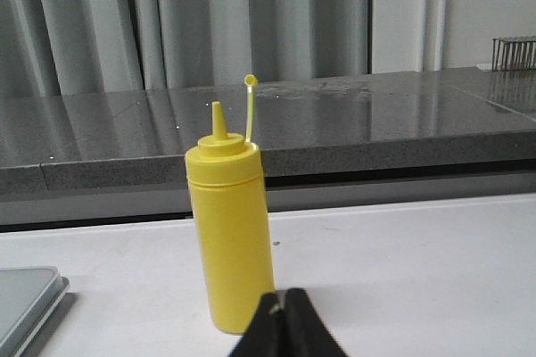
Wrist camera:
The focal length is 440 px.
Query: Camera view: the bottle left or right of the gripper? Answer in JSON.
Result: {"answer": "left"}
Query: Determine if the end effector, advanced 0.3 m along its pointing direction, would still be short of the bottle. Answer in JSON.
Result: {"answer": false}
